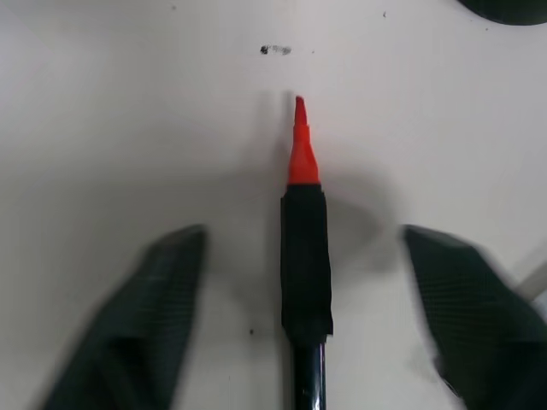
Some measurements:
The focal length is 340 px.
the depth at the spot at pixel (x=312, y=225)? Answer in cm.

9.7

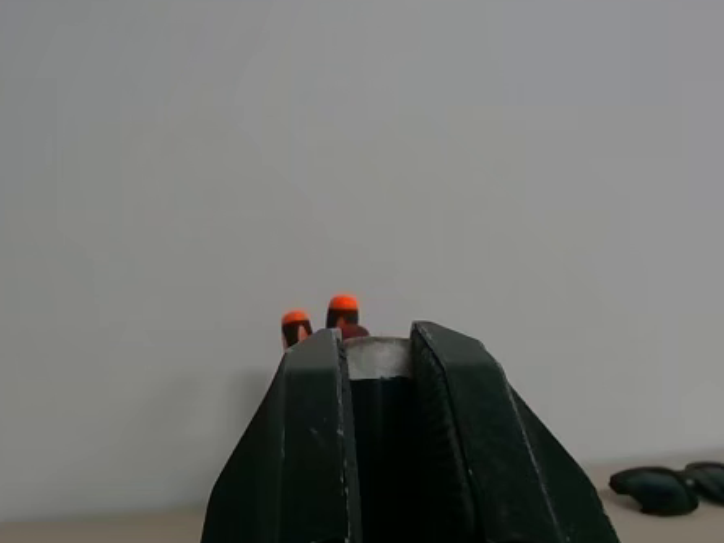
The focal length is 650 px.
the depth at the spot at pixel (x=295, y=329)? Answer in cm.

48.1

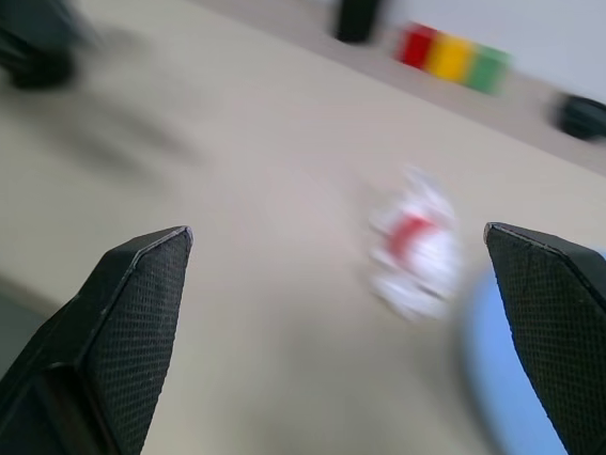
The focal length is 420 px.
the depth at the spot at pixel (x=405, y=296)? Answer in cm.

25.0

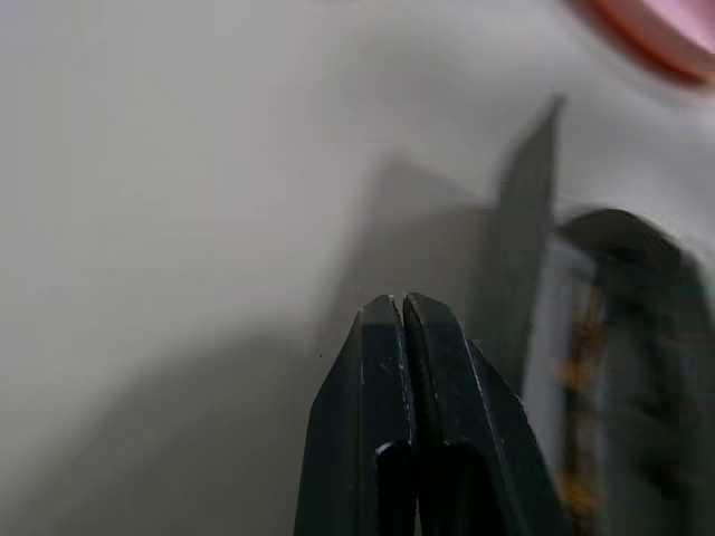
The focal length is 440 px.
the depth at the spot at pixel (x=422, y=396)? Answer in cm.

6.5

